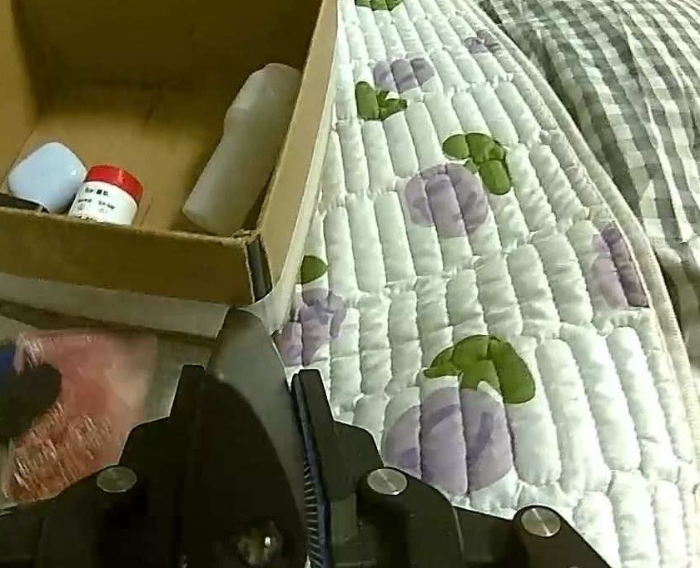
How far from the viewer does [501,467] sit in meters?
0.151

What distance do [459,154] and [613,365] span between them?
15.3cm

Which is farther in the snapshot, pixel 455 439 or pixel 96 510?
pixel 455 439

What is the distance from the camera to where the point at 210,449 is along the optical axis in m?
0.078

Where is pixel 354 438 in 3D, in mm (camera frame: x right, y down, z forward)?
(2, 29, 94)

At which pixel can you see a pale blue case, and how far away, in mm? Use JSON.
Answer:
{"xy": [43, 178], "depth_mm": 261}

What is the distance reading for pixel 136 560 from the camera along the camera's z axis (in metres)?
0.062

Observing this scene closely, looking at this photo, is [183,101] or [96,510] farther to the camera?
[183,101]

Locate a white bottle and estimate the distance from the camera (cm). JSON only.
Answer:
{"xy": [243, 149], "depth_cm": 26.2}

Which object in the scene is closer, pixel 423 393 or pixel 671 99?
pixel 423 393

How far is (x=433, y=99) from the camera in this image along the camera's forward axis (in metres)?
0.310

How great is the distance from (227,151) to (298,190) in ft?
0.272

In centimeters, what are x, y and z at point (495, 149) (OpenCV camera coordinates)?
(8.3, -7.3, 27.1)

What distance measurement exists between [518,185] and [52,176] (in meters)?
0.264

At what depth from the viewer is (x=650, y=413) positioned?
0.499 ft

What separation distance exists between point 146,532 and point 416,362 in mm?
157

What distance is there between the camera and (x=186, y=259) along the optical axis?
0.165 metres

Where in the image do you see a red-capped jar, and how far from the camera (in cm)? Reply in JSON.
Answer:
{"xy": [107, 196], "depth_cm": 25.3}

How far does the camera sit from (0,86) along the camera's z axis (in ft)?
0.858

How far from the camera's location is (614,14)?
0.291 m
